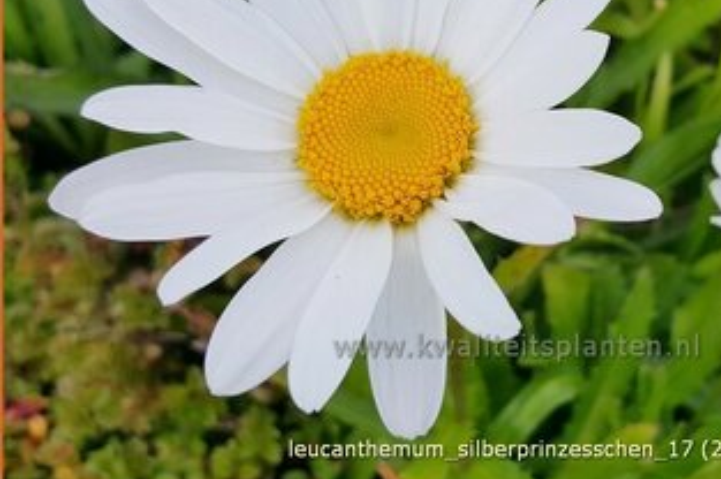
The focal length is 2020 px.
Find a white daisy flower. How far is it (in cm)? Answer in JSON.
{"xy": [355, 125], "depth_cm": 24.8}
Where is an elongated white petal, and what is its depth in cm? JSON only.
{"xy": [157, 169], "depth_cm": 24.6}
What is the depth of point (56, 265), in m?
0.34
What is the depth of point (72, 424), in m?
0.33
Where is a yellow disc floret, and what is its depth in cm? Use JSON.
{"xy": [385, 134], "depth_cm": 24.7}
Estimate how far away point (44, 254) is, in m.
0.34
